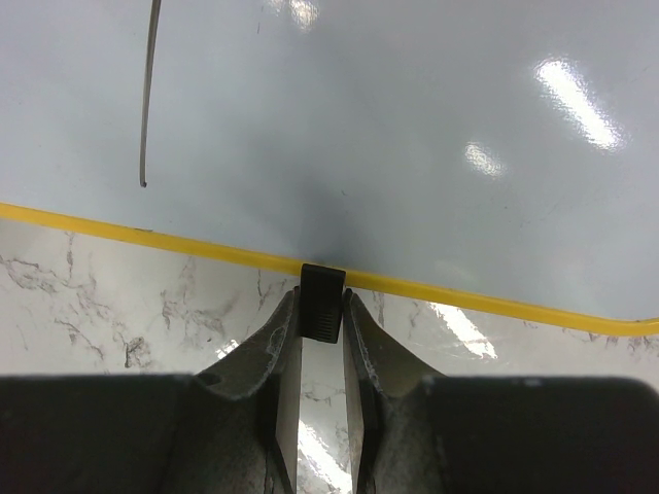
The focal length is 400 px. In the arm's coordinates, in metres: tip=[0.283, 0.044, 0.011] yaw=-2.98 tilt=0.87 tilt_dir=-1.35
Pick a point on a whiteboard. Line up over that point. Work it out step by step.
Whiteboard: at (454, 144)
Where the gripper would land: (322, 304)
Gap right in the picture ≈ 0.050 m
Gap up in the picture ≈ 0.059 m
Picture right, in the arm's axes = (cos(yaw), sin(yaw)) = (cos(-2.98), sin(-2.98)) = (-0.987, -0.161)
Picture up, in the arm's axes = (-sin(yaw), cos(yaw)) = (0.161, -0.987)
Move = gap right * picture right + gap up * picture up = 0.050 * (-0.987, -0.161) + 0.059 * (0.161, -0.987) = (-0.040, -0.066) m
Target = tip + move = (0.283, 0.044) + (-0.040, -0.066) = (0.243, -0.022) m
Distance to move = sqrt((-0.040)^2 + (-0.066)^2) = 0.077 m
Lined up to begin with (within 0.02 m)? 0.077 >= 0.02, so no
